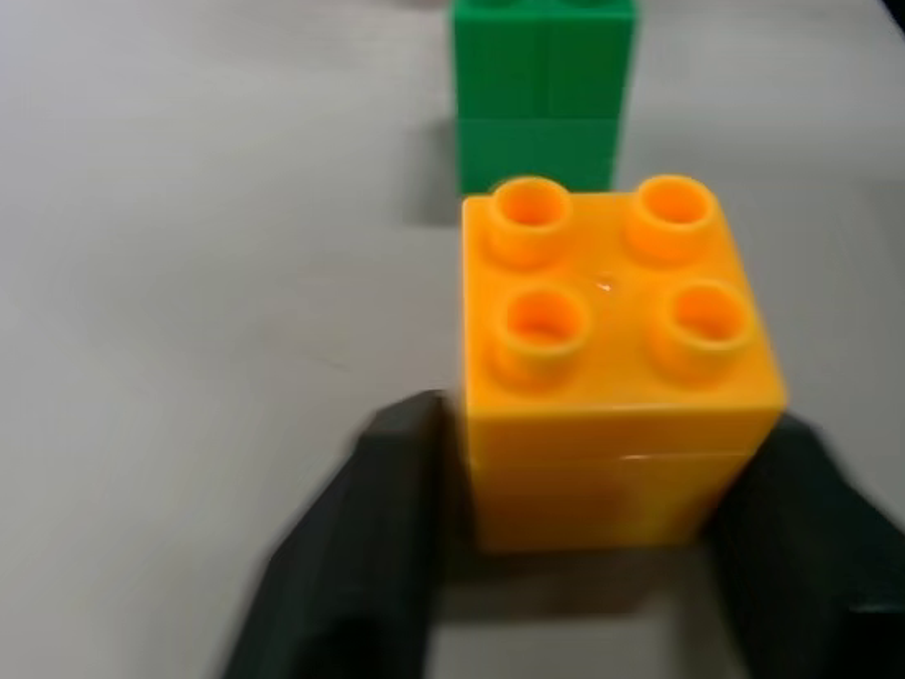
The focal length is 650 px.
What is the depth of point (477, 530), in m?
0.086
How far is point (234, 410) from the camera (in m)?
0.096
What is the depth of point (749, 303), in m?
0.069
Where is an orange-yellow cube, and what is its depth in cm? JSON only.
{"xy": [615, 360], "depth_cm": 6.9}
